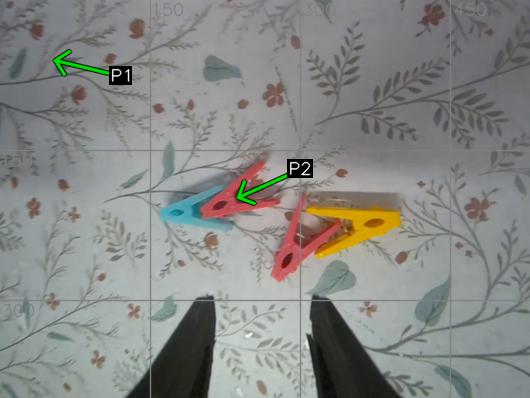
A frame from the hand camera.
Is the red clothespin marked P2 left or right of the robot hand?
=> left
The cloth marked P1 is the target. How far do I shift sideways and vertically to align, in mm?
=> 186 left and 64 up
